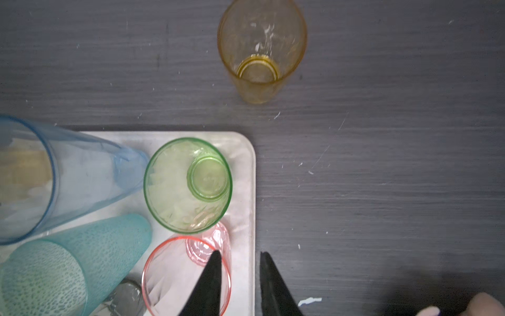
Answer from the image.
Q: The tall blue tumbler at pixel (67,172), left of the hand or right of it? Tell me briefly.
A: Left, I think.
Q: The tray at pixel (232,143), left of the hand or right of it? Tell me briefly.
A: Left, I think.
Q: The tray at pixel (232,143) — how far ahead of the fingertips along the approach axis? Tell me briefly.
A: Around 174 millimeters forward.
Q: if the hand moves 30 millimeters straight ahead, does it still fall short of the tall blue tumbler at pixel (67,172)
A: Yes.
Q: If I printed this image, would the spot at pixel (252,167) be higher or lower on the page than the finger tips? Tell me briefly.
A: The spot at pixel (252,167) is higher in the image.
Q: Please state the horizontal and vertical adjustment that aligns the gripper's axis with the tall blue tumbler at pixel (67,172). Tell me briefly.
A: Shift 132 millimeters left and 21 millimeters up.
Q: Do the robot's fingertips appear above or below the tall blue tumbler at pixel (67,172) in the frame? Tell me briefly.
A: In the frame, the robot's fingertips are below the tall blue tumbler at pixel (67,172).
